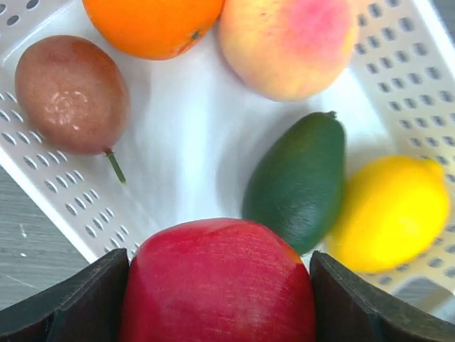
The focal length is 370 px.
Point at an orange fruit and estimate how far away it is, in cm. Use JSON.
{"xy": [152, 17], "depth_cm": 18.2}
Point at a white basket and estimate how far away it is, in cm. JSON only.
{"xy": [448, 74], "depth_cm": 18.9}
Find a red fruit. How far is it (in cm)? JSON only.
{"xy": [216, 324], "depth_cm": 10.6}
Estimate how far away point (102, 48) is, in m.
0.234
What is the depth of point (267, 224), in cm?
22.3
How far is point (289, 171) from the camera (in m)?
0.211
